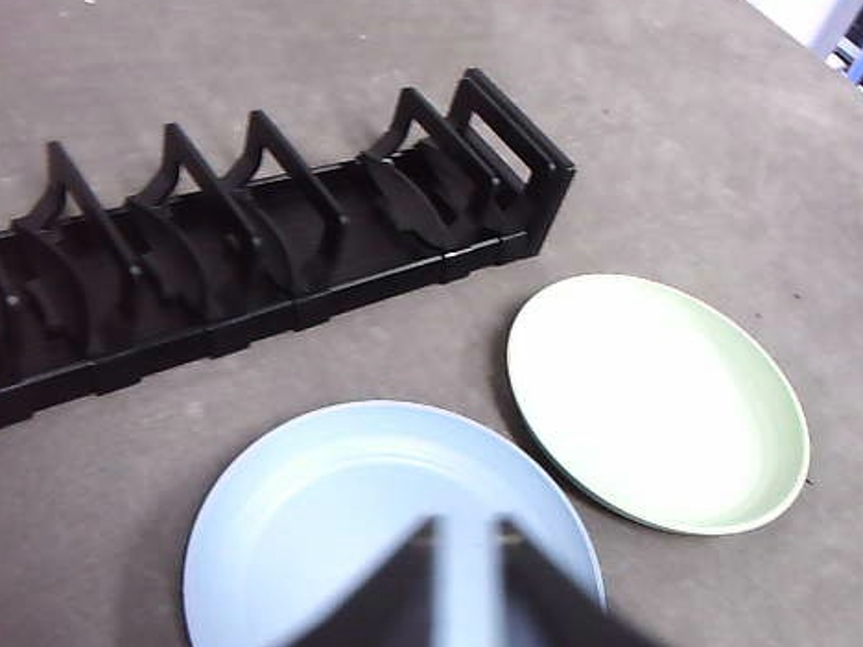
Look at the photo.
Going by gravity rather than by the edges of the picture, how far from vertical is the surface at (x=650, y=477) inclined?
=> approximately 89 deg
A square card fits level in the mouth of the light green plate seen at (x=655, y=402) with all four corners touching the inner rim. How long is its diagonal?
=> approximately 17.9 cm
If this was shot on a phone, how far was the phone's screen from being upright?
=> approximately 45 deg
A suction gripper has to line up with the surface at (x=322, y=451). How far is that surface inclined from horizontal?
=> approximately 36 deg
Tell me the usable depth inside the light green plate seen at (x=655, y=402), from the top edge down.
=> approximately 1.9 cm
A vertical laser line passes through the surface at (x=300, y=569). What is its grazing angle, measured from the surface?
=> approximately 87 deg
